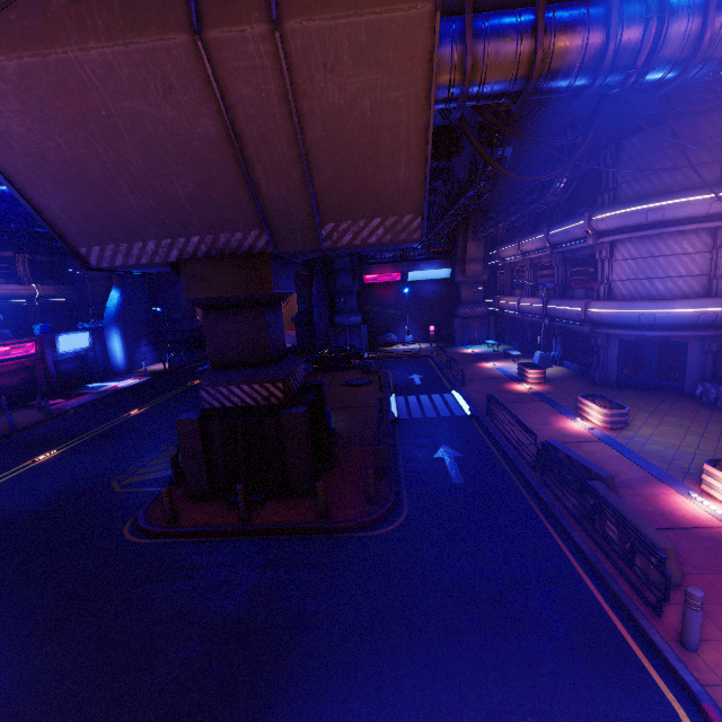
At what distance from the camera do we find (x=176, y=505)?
11.2 metres

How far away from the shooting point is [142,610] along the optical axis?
767 cm

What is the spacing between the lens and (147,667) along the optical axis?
6.46 meters

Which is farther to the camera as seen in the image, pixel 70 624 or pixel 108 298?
pixel 108 298

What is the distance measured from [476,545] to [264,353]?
8.02 meters

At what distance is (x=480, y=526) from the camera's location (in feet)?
31.3

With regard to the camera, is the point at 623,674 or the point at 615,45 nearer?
the point at 623,674

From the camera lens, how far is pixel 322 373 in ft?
93.3

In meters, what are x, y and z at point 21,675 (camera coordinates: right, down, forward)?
(-6.09, 5.64, 6.48)

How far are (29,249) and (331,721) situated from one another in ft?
101

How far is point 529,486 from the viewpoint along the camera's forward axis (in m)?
11.1

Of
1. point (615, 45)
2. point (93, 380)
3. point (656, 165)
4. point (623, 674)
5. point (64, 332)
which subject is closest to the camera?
point (623, 674)

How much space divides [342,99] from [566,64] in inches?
209

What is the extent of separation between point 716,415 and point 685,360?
3561 mm

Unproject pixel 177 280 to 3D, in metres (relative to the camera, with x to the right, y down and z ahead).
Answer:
(-20.12, -8.85, 39.62)

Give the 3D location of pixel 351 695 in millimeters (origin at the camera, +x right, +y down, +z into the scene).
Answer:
(-153, 5335, 5758)

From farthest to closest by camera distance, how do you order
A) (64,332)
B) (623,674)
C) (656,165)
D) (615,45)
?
(64,332), (656,165), (615,45), (623,674)

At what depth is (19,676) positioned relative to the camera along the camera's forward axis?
21.2 ft

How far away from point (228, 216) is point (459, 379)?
18.0 m

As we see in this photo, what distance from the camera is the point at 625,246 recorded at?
1808 centimetres

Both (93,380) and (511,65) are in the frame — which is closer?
(511,65)

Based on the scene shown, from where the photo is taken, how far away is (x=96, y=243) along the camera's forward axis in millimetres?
10141

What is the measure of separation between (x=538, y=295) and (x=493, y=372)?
829cm
